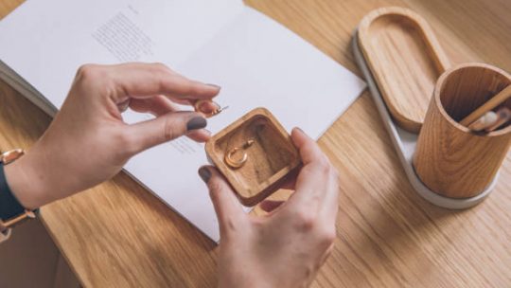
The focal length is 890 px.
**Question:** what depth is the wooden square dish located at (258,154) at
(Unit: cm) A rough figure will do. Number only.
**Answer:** 63

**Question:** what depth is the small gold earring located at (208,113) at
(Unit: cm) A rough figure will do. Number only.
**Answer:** 67

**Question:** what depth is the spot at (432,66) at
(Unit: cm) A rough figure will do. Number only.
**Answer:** 71

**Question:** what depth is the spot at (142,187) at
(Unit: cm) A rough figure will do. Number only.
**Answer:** 69

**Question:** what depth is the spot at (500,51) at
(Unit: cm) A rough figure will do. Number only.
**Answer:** 72

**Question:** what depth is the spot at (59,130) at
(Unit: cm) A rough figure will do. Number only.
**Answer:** 63

